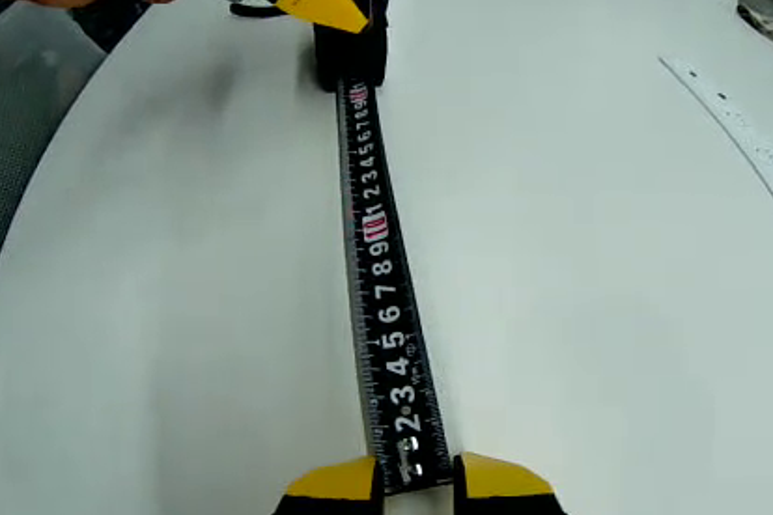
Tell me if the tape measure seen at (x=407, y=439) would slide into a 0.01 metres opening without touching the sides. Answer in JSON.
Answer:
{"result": false}
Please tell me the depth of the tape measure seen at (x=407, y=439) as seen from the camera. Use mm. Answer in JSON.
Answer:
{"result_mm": 116}
